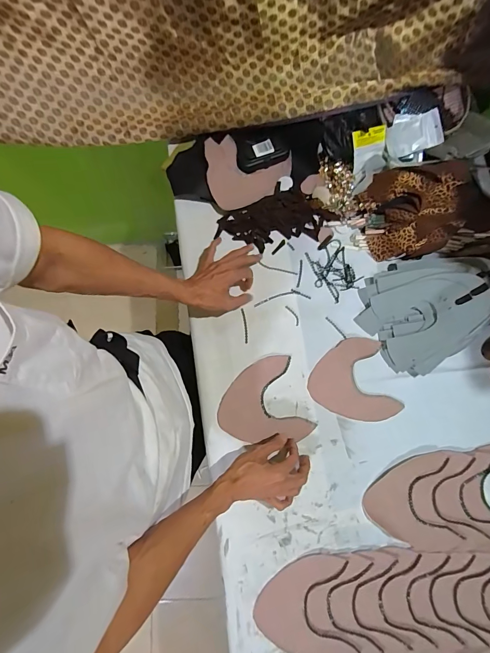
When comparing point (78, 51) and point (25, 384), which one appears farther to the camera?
point (78, 51)

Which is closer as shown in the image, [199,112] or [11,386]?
[11,386]

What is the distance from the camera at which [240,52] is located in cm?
65.9

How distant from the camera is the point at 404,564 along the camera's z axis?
58.0cm

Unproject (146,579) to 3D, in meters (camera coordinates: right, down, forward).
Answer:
(-0.115, 0.294, 0.382)

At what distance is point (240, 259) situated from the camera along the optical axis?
629mm

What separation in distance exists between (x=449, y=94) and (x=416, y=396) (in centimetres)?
62.5

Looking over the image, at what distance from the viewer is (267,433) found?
0.620m

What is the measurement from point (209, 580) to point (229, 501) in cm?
107.8

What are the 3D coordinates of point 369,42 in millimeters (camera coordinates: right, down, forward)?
(253, -576, 667)

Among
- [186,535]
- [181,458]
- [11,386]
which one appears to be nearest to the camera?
[11,386]

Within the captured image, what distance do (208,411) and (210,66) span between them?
2.296 ft

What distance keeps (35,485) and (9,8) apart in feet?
2.577

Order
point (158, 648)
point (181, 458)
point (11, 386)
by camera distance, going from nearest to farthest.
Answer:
point (11, 386) → point (181, 458) → point (158, 648)

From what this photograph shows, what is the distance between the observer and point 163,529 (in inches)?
16.98

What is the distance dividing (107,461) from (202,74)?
0.758 meters

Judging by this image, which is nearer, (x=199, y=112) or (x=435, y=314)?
(x=435, y=314)

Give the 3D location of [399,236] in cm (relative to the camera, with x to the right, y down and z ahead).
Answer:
(30.0, -17.4, 64.0)

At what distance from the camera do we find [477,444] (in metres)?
0.614

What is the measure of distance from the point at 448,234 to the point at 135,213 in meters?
1.157

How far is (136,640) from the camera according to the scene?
1.258 meters

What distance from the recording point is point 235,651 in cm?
55.9

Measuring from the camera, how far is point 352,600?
56.9cm
